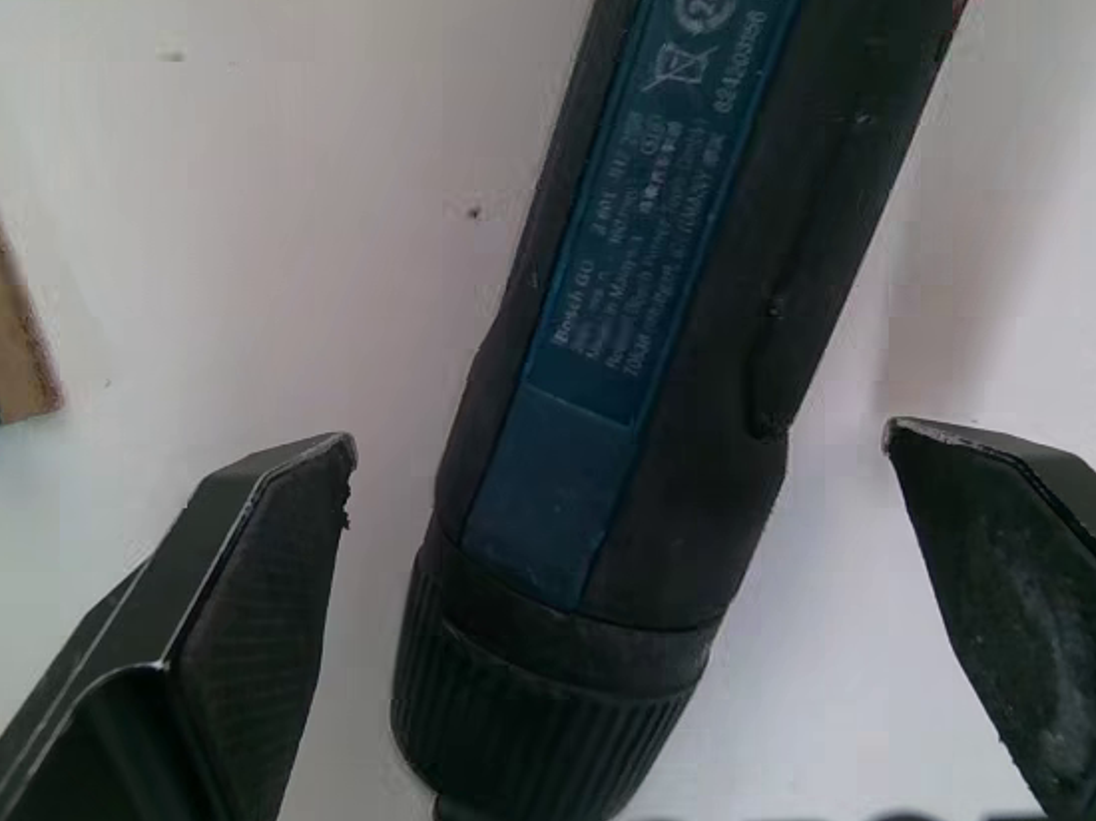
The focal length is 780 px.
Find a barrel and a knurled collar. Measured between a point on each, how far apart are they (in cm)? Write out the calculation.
Barrel: at (690, 311), depth: about 7.4 cm
Knurled collar: at (548, 720), depth: about 8.7 cm
Offset across the image: about 4.6 cm
Depth offset = 8.7 - 7.4 = 1.3 cm
Straight-line distance = sqrt(offset across the image^2 + depth offset^2) = sqrt(4.6^2 + 1.3^2) = 4.8 cm
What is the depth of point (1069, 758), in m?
0.069
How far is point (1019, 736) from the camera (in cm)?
7.7
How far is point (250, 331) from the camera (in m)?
0.112
